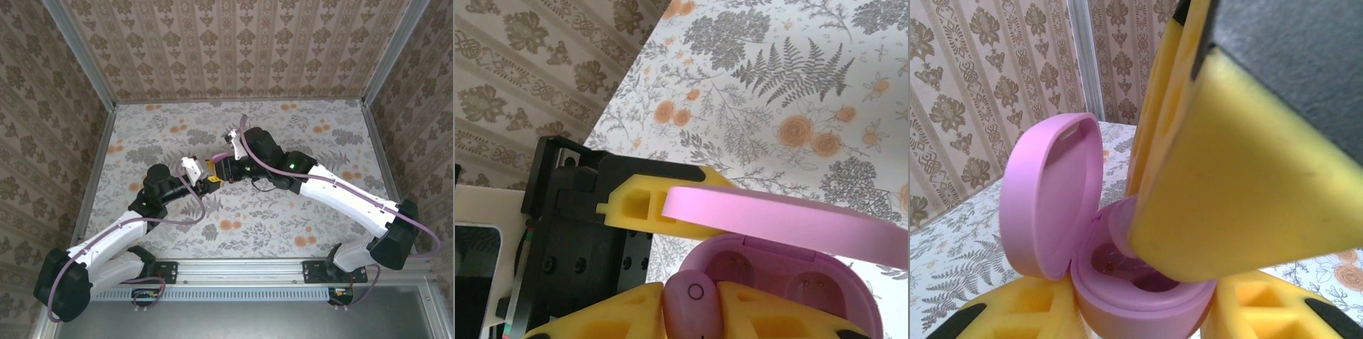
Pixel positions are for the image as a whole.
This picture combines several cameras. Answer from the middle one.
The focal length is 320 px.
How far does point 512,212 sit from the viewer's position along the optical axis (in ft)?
0.409

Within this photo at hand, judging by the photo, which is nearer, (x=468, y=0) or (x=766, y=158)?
(x=766, y=158)

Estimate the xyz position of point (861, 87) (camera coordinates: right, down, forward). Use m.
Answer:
(0.200, -0.091, 0.348)

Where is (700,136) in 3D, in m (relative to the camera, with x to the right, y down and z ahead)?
(0.028, -0.047, 0.454)

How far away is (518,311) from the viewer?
0.114 meters

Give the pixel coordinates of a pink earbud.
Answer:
(692,300)

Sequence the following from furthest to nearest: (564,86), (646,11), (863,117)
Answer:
1. (646,11)
2. (564,86)
3. (863,117)

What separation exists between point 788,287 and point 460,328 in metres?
0.092

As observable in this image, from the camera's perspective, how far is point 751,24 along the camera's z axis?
0.469 metres

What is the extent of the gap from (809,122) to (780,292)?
1.037 ft

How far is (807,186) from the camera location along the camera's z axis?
0.346 m

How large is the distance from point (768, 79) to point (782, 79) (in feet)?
0.060

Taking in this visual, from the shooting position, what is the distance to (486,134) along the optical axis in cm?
56.3

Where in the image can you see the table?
(815, 78)

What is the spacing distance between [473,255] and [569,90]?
0.590 m

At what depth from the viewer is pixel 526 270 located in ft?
0.382

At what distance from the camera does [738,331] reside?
0.207 feet

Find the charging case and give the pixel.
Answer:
[791, 294]

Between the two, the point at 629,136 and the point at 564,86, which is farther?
the point at 564,86

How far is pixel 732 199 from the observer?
66 mm
